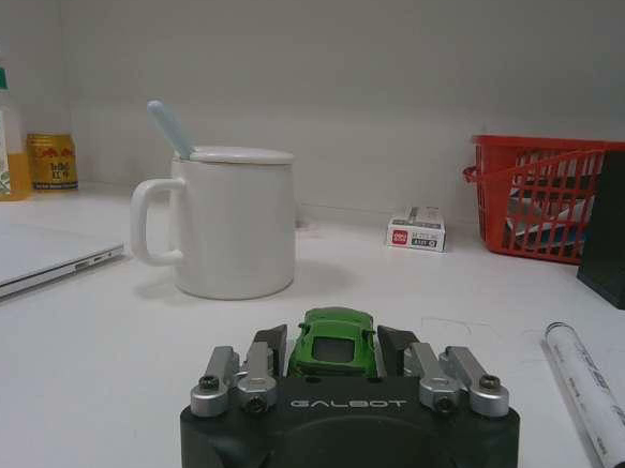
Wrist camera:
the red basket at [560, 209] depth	391 millimetres
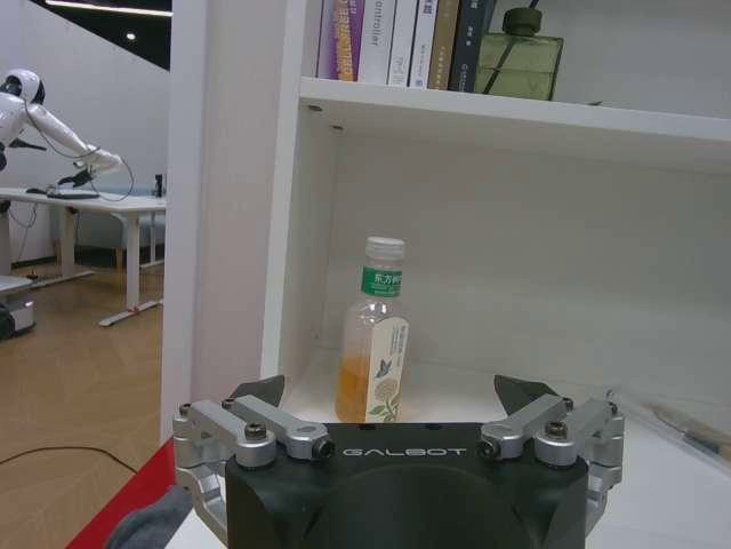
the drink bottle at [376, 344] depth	451 millimetres
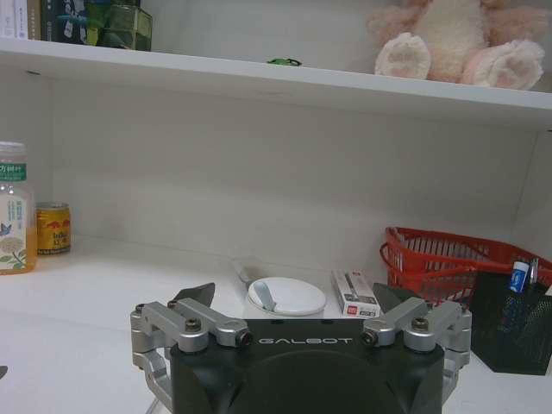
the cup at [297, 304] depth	337 millimetres
